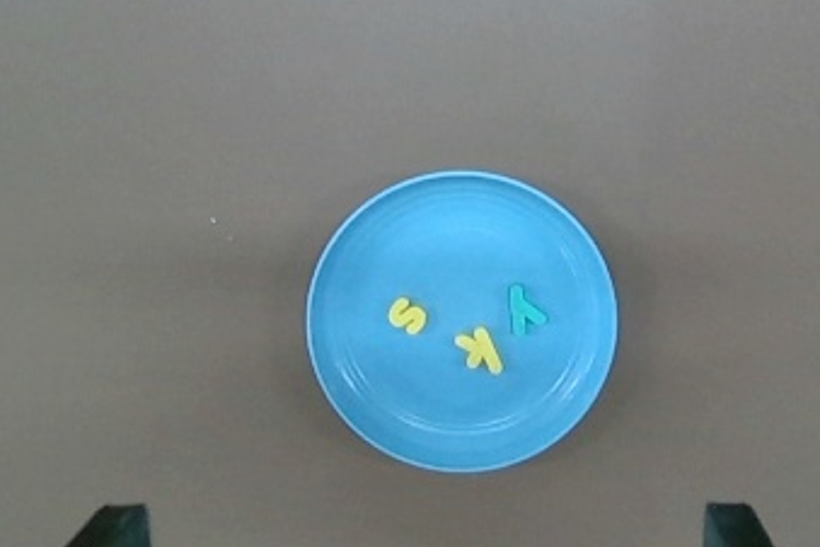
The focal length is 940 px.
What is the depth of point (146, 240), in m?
0.611
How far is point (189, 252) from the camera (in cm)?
61.3
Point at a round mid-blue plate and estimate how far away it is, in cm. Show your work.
Location: (463, 294)
Edges: (308, 321), (615, 321)
Apparent span = 615 − 308 = 307 px
Physical span ≈ 19.6 cm
Distance = focal length × physical span / apparent span = 940 × 19.6 / 307 = 60.0 cm
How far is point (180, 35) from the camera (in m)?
0.594
